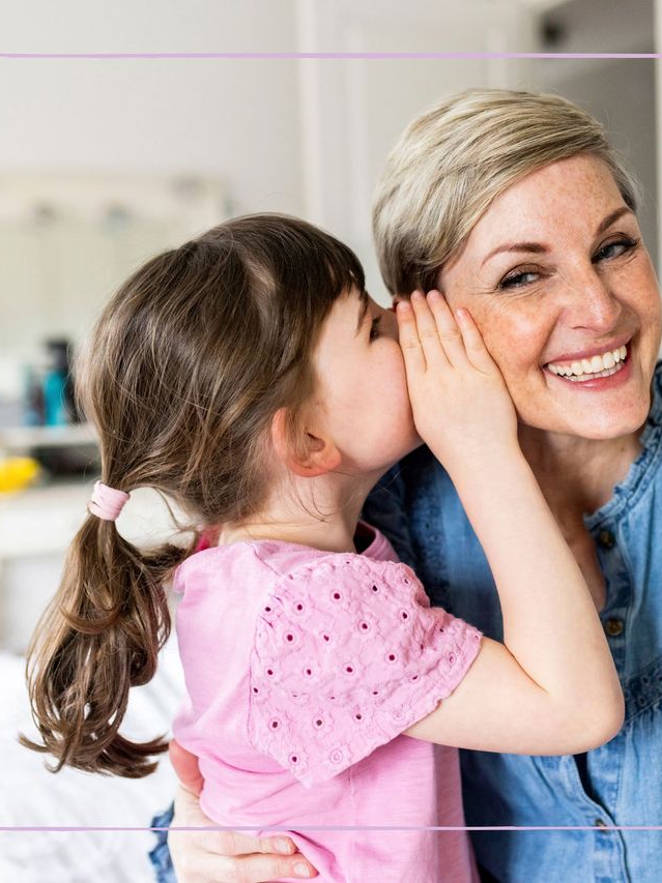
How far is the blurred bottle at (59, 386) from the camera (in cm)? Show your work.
Edge pixels: (54, 336), (63, 424)
True size ~ 13.6 cm
Size in pixels = sqrt((63 - 54)**2 + (424 - 336)**2) = 88 px
Focal length ~ 990 px
Distance from the camera = focal length * true size / size in pixels = 990 * 13.6 / 88 = 153.0 cm
